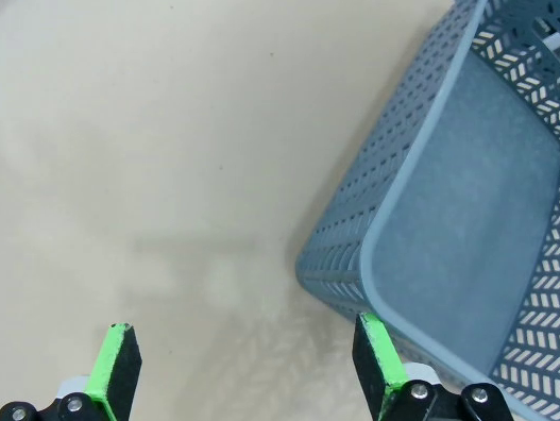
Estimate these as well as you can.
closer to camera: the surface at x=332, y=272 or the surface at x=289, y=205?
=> the surface at x=332, y=272
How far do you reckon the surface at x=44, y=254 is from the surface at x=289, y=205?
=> 16.6 centimeters
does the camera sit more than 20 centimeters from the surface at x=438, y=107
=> no
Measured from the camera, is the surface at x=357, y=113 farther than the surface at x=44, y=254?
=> yes
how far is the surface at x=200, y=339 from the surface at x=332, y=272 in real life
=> 10.9 centimeters
